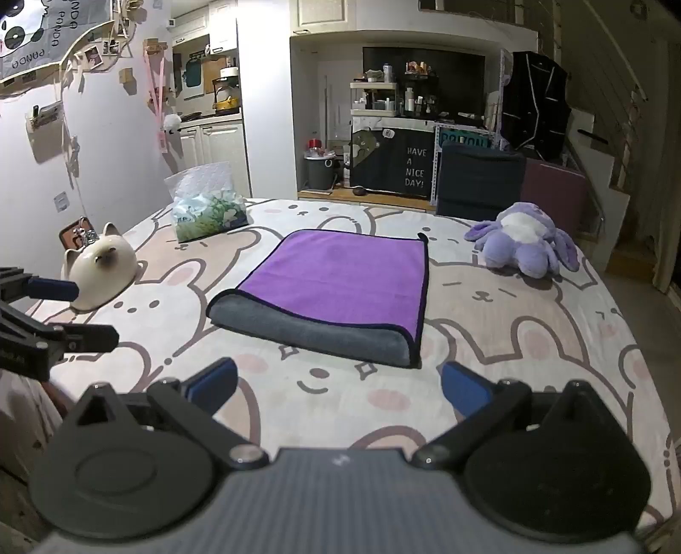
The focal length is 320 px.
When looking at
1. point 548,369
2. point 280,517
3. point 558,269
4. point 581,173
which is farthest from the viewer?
point 581,173

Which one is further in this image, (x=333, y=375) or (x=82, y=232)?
(x=82, y=232)

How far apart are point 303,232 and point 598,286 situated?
653mm

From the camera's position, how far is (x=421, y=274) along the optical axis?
53.4 cm

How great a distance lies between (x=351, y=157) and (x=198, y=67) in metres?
1.97

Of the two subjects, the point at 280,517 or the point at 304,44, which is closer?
the point at 280,517

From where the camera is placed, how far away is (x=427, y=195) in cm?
221.0

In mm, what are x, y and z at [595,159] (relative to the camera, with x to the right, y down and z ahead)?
(1771, -902, 1519)

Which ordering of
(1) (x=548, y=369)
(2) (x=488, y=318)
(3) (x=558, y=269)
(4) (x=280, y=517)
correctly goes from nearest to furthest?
(4) (x=280, y=517) → (1) (x=548, y=369) → (2) (x=488, y=318) → (3) (x=558, y=269)

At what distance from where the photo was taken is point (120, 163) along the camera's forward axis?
3.071 feet

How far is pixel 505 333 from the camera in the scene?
0.41m

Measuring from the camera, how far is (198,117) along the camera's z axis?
2435mm

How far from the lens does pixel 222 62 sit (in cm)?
225.1

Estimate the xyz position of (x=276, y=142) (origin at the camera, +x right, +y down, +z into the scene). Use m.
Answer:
(-0.490, -1.126, 2.218)

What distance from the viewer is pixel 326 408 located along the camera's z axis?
0.33m

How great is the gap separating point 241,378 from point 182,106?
11.372 ft

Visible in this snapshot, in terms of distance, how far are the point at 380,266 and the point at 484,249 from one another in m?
0.21

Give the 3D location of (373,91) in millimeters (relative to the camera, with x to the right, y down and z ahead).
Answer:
(239, -1424, 1957)

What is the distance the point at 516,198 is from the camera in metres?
1.20

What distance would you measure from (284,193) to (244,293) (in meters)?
2.18

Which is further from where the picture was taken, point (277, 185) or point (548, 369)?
point (277, 185)

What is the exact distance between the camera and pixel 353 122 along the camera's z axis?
2080 millimetres

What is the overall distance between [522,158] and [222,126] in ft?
7.34
